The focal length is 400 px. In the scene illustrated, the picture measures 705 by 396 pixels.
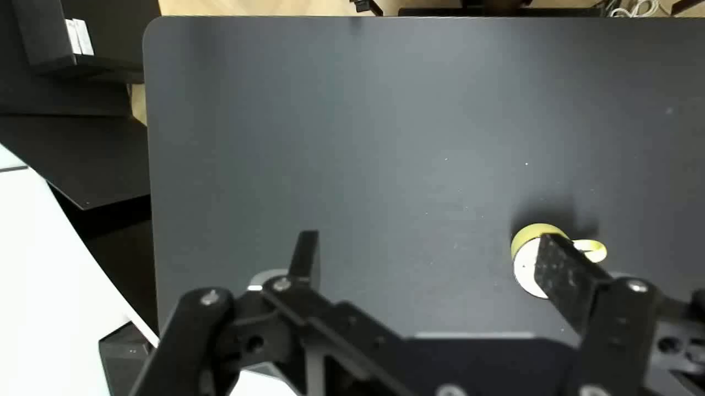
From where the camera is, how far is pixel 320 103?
69.1 centimetres

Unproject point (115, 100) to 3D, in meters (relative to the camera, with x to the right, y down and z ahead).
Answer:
(-0.917, -0.384, 1.556)

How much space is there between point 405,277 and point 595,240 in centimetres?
30.4

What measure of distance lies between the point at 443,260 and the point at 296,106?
0.369 meters

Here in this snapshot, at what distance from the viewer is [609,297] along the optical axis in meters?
0.107

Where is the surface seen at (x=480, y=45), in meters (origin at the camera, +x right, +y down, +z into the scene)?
(0.188, -0.231, 0.604)

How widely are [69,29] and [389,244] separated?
3.830 ft

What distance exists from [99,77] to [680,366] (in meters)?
1.676

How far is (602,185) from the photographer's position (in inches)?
23.62

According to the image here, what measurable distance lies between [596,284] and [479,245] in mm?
563

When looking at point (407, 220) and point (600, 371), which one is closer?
point (600, 371)

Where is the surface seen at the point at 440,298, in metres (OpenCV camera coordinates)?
(0.150, 0.172, 0.706)

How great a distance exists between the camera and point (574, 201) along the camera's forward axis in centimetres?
61.5

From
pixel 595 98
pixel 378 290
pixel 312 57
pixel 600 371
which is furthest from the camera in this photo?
pixel 378 290

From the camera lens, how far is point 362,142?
2.248 ft

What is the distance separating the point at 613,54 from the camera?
56.2cm

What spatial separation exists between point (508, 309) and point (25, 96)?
1.474 metres

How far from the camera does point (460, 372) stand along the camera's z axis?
0.077 meters

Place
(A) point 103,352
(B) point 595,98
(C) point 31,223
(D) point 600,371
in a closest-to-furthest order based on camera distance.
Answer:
(D) point 600,371 → (B) point 595,98 → (C) point 31,223 → (A) point 103,352

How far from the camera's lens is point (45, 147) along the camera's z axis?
120.1cm

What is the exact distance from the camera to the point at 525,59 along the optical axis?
0.592m

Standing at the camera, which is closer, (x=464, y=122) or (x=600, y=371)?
(x=600, y=371)

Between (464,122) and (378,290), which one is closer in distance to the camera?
(464,122)
